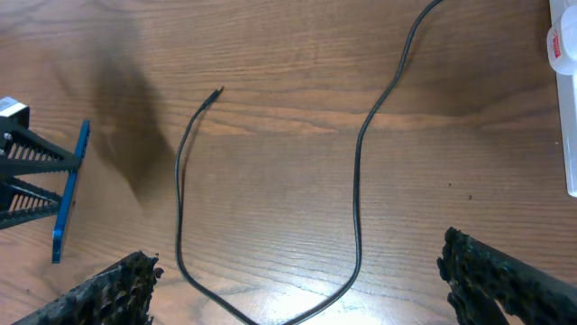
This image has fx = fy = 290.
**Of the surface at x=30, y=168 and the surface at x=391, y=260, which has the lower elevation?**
It's the surface at x=391, y=260.

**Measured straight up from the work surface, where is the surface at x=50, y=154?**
It's 12.4 centimeters up.

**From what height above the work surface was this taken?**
It's 31.7 centimeters up.

